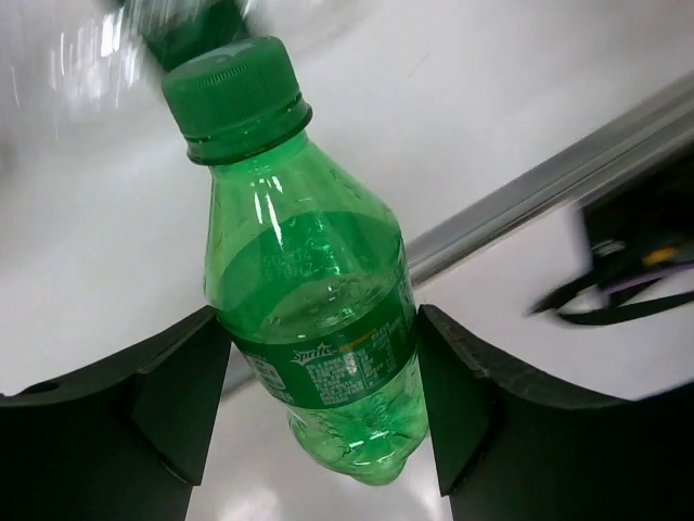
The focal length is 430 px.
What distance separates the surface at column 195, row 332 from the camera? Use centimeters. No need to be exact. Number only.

11

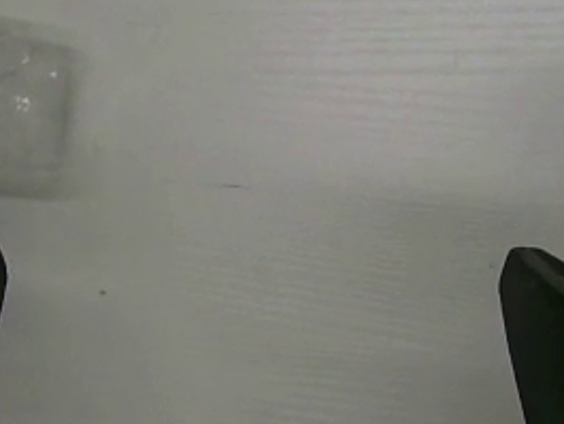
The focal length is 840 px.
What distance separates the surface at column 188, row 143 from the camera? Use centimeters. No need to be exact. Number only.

34

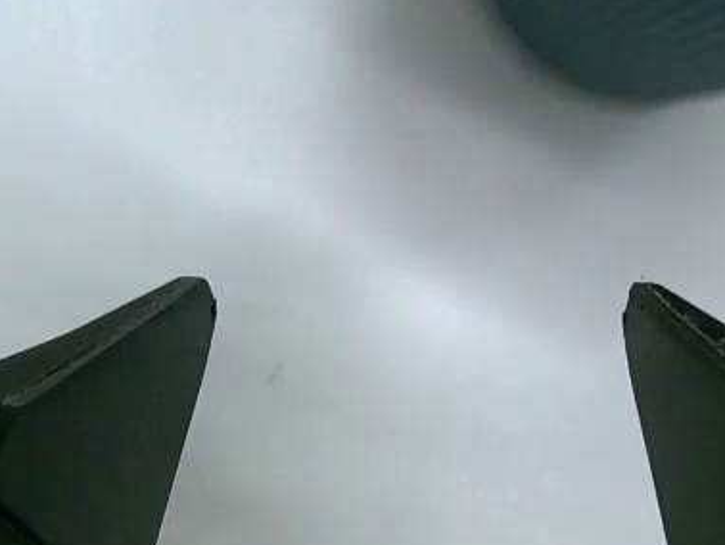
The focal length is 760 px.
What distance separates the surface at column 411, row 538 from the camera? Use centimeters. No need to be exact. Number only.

35

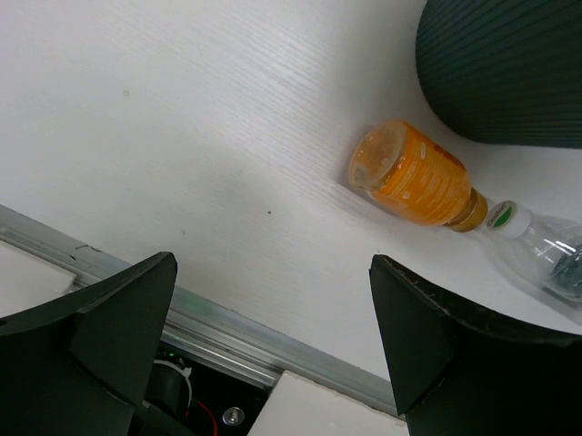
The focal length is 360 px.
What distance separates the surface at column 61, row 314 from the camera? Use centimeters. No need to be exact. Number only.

8

